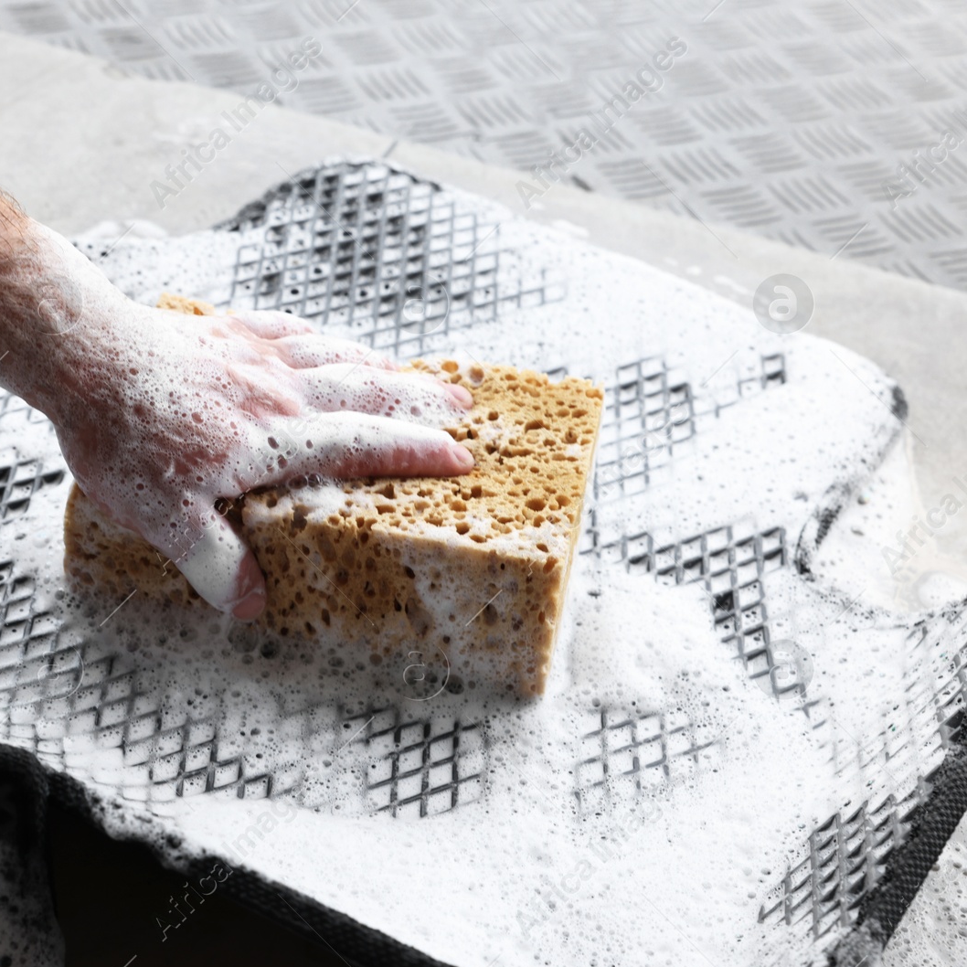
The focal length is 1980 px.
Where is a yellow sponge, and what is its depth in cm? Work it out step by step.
Position in the image: (410, 536)
Opposite edges: (77, 580), (577, 511)
Size in the image = sqrt((577 - 77)^2 + (580 - 511)^2) = 505 px
Real size: about 18.5 cm
Depth = focal length * real size / size in the image = 1980 * 18.5 / 505 = 72.5 cm
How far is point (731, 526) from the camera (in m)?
0.794
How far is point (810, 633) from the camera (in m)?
0.755
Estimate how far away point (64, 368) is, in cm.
70.7
